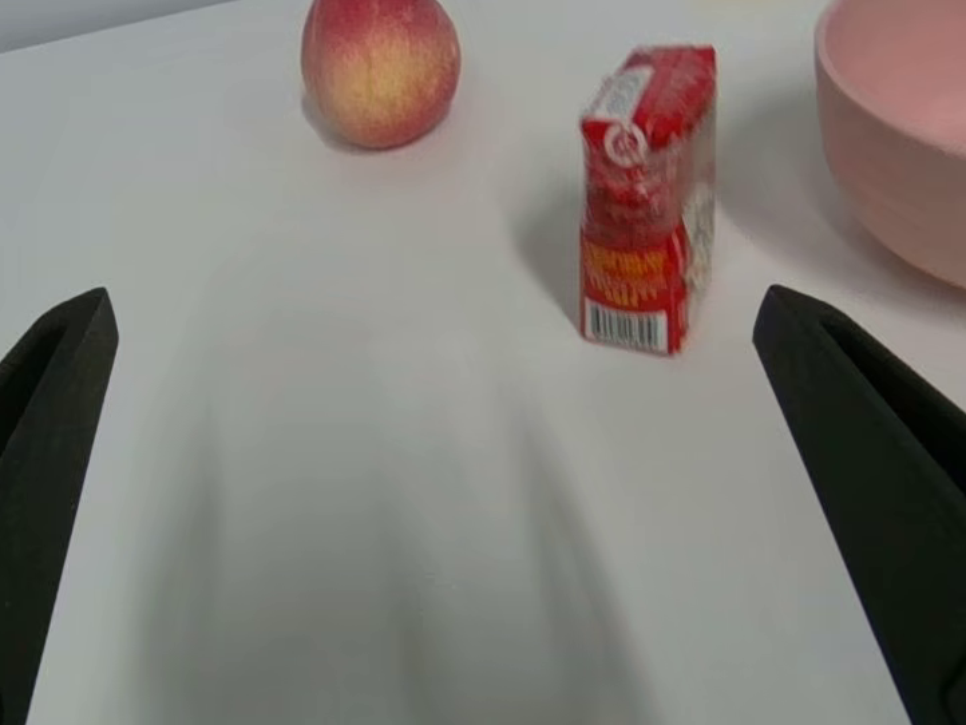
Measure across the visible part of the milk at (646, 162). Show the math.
Physical size ≈ 9.6 cm
Edges: (643, 352), (649, 45)
Apparent size = √((649 − 643)² + (352 − 45)²) = 307 px
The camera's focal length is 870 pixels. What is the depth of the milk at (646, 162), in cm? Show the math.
Distance from the camera = focal length × physical size ÷ apparent size = 870 × 9.6 ÷ 307 = 27.2 cm
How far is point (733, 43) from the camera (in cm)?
42.3
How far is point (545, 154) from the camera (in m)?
0.38
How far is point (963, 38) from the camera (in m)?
0.31
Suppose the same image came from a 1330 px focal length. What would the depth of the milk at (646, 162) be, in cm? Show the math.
Distance from the camera = focal length × physical size ÷ apparent size = 1330 × 9.6 ÷ 307 = 41.6 cm
